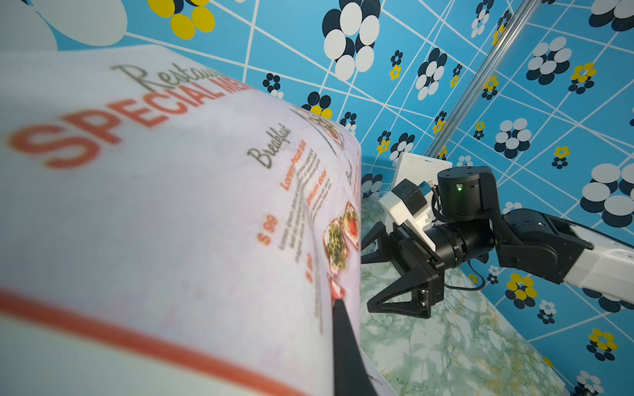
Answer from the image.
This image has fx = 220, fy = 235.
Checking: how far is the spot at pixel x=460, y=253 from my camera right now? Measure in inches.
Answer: roughly 12.1 inches
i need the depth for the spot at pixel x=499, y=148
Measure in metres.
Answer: roughly 0.732 metres
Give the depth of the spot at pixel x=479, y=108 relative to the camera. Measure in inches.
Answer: roughly 30.4 inches
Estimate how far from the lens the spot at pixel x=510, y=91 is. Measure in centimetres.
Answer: roughly 70.4 centimetres
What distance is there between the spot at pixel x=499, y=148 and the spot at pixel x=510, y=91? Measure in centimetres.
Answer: roughly 16.6 centimetres
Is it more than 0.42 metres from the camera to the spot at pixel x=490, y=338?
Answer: yes
